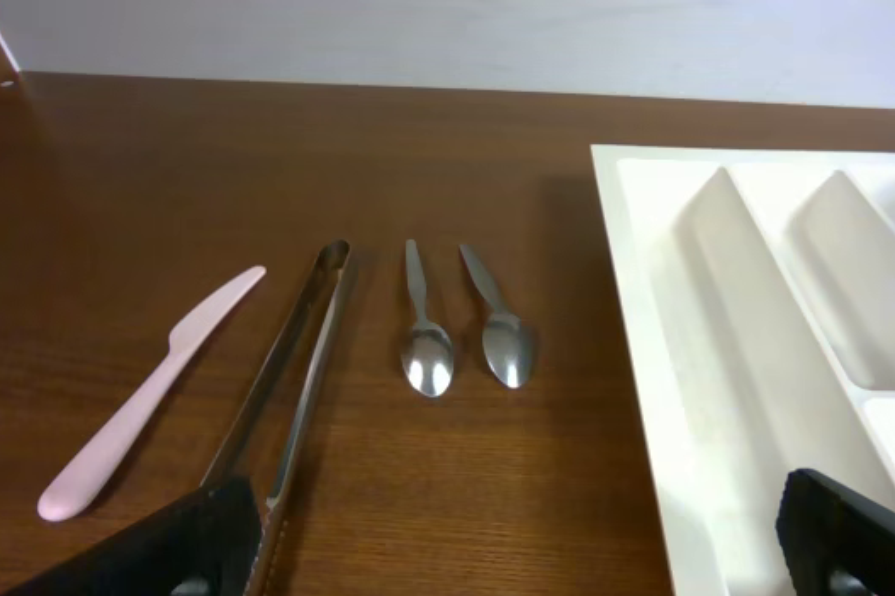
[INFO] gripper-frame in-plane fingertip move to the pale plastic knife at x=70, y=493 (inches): left: 7.7, then down: 4.1
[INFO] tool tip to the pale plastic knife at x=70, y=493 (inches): 9.7
